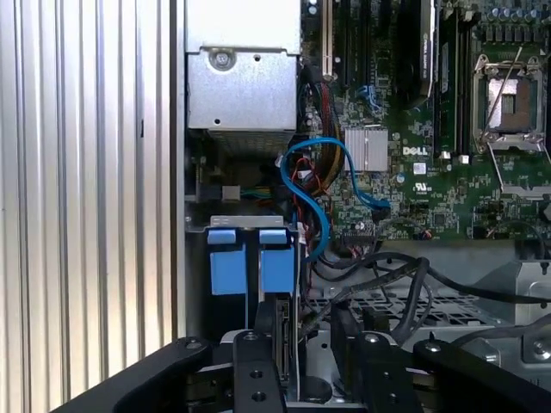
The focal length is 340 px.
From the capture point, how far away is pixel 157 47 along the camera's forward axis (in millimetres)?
350

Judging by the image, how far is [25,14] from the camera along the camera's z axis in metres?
0.337

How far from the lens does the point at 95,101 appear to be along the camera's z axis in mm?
345

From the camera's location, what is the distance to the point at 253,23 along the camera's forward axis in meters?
0.192

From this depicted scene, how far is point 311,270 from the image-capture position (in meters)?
0.356

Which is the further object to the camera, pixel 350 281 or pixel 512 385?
pixel 350 281

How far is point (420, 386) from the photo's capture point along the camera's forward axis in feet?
0.328

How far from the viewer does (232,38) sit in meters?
0.192

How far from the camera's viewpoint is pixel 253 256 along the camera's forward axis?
220 millimetres

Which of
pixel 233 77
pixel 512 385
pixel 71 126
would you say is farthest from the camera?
pixel 71 126

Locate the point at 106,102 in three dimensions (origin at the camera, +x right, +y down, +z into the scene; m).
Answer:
(-0.172, -0.111, 0.346)

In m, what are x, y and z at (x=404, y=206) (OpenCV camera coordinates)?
(0.133, -0.004, 0.350)

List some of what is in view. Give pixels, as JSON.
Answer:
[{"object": "blue wire", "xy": [323, 227]}]

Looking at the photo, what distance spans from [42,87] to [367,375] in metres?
0.397

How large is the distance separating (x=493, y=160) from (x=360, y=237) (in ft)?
0.524

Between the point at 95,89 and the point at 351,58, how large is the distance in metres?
0.262

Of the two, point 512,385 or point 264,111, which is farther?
point 264,111

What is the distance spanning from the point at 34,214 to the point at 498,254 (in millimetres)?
493
